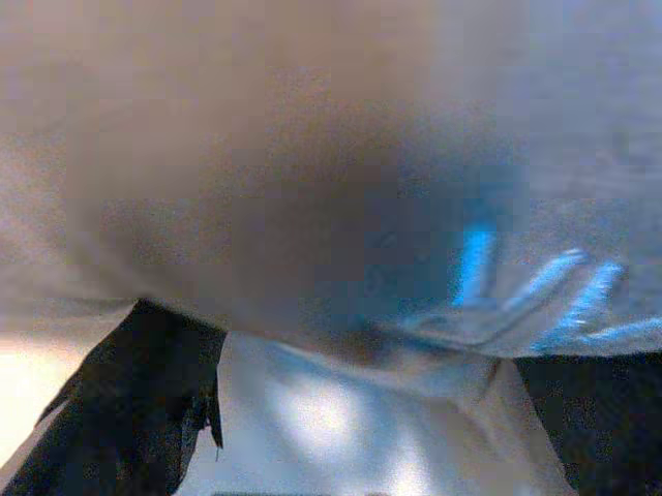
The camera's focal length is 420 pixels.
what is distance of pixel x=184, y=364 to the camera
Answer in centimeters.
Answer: 6.8 cm
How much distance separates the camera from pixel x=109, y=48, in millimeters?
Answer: 76 mm
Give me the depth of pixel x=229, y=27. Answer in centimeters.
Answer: 7.3 cm
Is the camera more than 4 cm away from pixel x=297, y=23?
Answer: yes
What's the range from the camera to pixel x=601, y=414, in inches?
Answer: 2.4 in
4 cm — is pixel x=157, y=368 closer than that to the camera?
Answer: no
